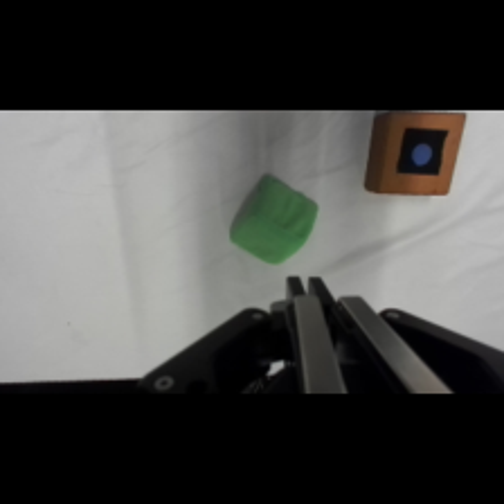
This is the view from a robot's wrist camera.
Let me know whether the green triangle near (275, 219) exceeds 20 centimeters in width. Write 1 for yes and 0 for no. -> 0
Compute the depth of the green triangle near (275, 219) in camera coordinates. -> about 33.6 centimeters
